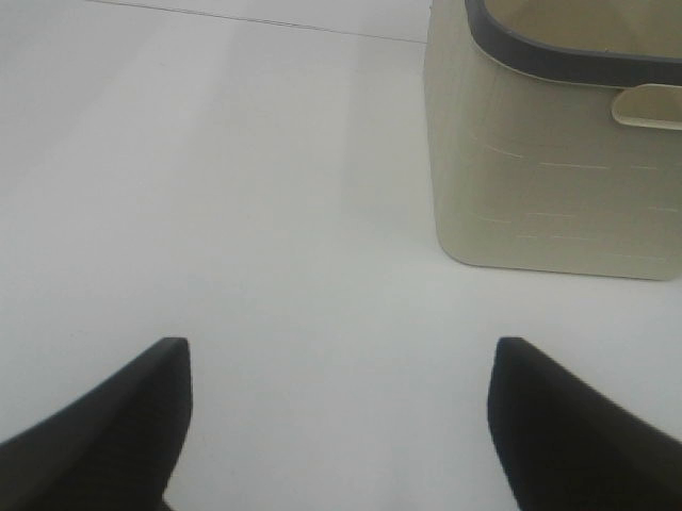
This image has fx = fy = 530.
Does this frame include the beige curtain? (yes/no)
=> no
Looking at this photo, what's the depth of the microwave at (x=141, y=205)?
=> can't see any microwave
Point to the beige bin.
=> (x=555, y=159)
